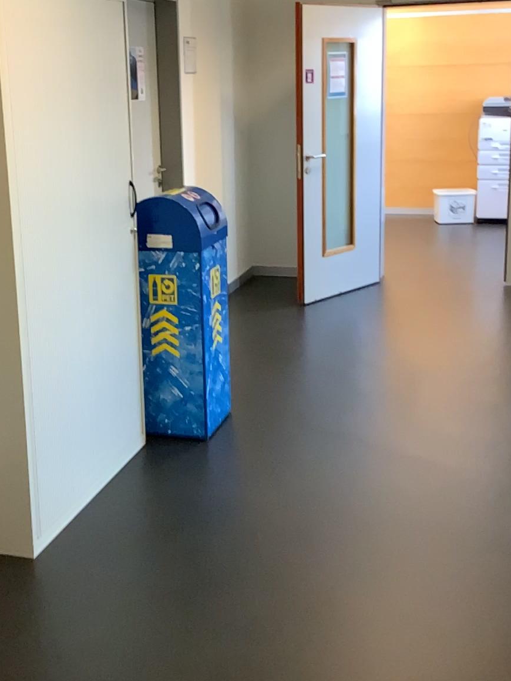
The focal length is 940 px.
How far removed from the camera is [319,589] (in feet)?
9.76

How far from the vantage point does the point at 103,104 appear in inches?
137

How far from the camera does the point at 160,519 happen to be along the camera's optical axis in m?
3.46

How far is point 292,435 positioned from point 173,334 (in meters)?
0.72

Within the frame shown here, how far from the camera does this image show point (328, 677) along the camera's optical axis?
257cm

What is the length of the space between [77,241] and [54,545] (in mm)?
1069

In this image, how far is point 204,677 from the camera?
2.57 meters

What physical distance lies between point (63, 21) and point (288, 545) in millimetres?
1942

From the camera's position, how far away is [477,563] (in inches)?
122

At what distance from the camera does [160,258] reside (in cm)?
393

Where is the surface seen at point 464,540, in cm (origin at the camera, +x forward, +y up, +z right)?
(325, -67, 71)

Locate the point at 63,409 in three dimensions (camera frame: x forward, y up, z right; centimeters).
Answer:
(335, -24, -68)

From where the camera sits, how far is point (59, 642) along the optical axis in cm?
273

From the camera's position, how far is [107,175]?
365cm

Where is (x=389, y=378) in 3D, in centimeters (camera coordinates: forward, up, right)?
(493, -19, 70)
